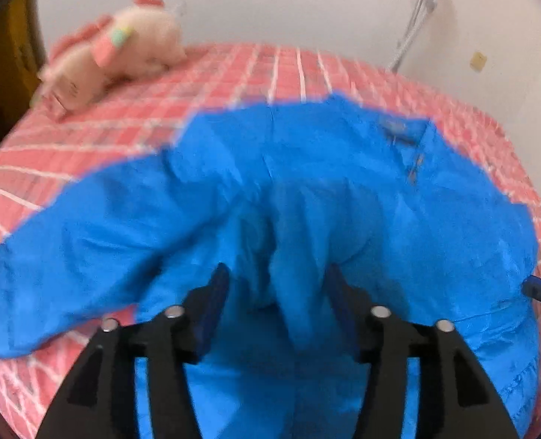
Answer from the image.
Prompt: Which is nearest the camera out of the surface at (424, 121) and the surface at (412, 162)? Tell me briefly.
Response: The surface at (412, 162) is closest.

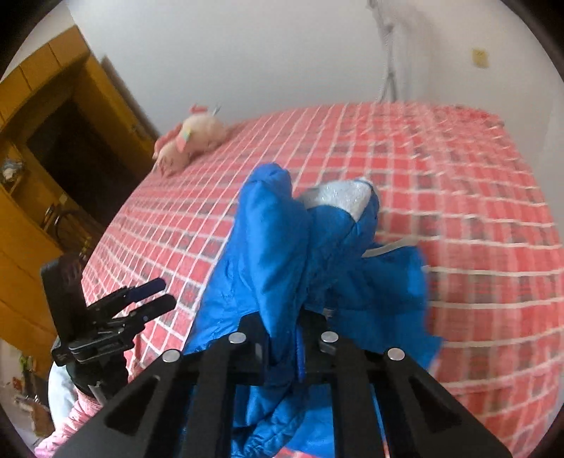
Prompt: Which is nearest the camera out of the surface at (227, 172) and the surface at (466, 229)? Tell me briefly.
Response: The surface at (466, 229) is closest.

